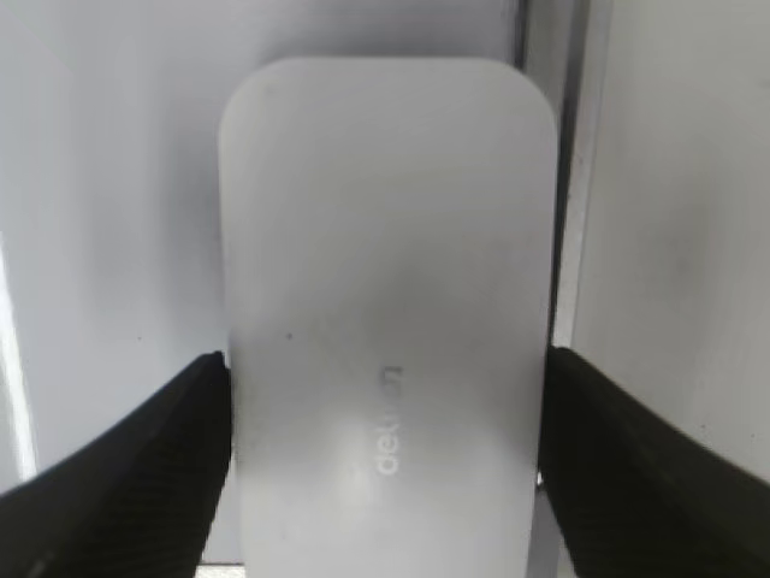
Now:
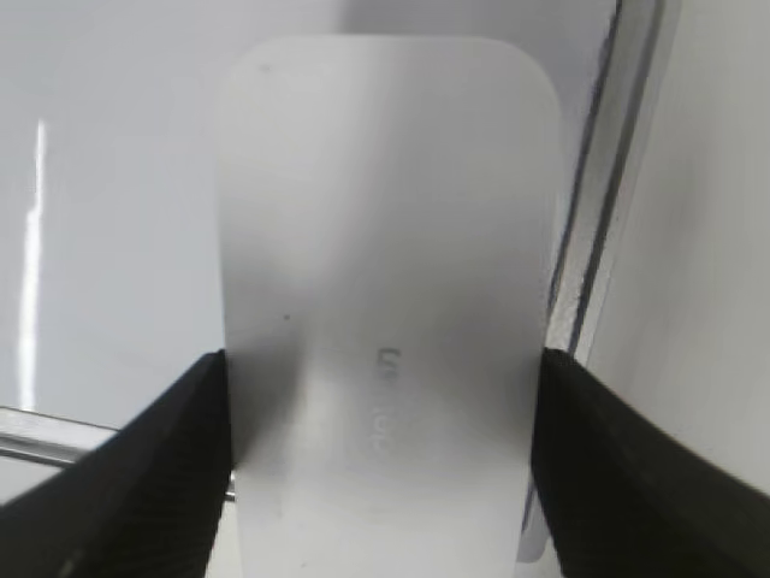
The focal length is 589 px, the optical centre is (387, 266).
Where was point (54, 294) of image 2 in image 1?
out of view
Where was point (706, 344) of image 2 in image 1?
[737, 298]
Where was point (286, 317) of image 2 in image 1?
moved
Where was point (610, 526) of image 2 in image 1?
on the gripper
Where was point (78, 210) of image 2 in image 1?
out of view
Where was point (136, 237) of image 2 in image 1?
out of view
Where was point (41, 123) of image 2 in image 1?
out of view
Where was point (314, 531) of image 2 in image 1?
out of view
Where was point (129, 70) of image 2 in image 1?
out of view
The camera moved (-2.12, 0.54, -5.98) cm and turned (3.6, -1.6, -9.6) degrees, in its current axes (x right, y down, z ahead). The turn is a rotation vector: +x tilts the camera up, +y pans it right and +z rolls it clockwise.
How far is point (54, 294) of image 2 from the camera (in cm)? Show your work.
Match in image 1: out of view, so can't triangulate
Estimated depth ≈ 21.8 cm
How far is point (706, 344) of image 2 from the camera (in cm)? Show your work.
Match in image 1: (737, 298)
Lens distortion: small
Without the rotation = (737, 298) rotated by (-3.6, 1.6, 9.6) degrees = (749, 397)
Parallax in y = 397 - 344 = 53 px
Pixels from centre = 397 - 266 = 131 px
Depth = (focal length · move down - pixels from centre · move ahead) / parallax = (589 · 0.54 - 131 · (-5.98)) / 53 = (318.06 - (-783.38)) / 53 = 1101.44 / 53 = 20.8 cm
